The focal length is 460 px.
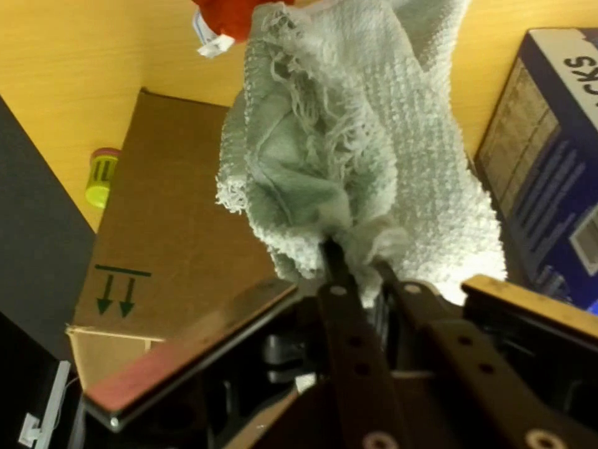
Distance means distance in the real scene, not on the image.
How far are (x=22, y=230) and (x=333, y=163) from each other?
187.4 centimetres

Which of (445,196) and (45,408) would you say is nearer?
(445,196)

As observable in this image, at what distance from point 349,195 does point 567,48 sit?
332 mm

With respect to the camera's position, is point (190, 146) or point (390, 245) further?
point (190, 146)

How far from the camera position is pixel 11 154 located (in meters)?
1.424

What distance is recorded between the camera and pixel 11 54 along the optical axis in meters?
0.414

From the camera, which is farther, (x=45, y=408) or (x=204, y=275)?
(x=45, y=408)

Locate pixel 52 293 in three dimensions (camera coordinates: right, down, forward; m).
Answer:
(-1.137, 0.317, 2.044)

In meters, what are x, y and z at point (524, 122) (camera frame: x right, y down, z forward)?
(0.199, -0.090, 0.418)

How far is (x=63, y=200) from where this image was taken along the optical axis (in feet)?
5.203

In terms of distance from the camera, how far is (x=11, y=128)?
4.426 ft

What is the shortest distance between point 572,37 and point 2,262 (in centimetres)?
209.1

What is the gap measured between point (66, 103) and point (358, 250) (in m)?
0.419

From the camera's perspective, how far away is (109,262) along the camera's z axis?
321mm

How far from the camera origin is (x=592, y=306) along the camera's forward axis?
0.336m

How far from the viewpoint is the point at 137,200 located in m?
0.363

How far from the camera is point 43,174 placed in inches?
58.74
